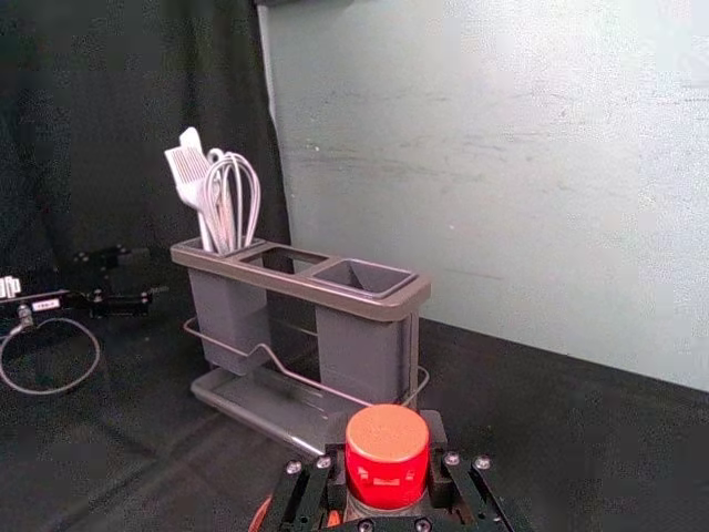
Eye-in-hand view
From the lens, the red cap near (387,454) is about 0.123 m away.
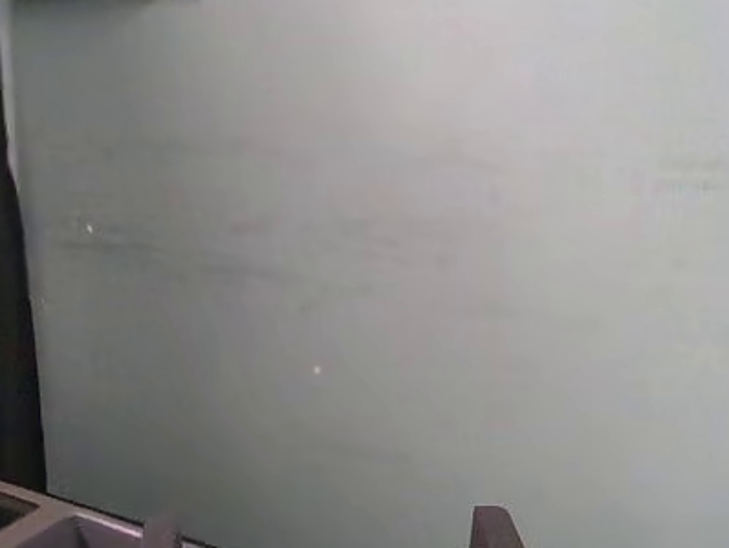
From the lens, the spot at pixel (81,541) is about 0.268 m away.
